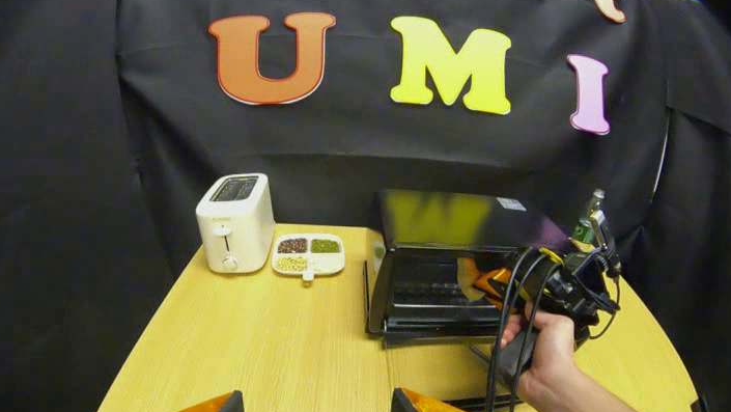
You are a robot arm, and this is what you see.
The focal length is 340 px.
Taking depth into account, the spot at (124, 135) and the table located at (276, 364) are 661 millimeters apart.
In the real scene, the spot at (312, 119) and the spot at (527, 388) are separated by 703 millimeters, point to point.
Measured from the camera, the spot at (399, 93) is 729 millimeters away.
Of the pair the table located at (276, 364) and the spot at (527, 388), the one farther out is the table located at (276, 364).
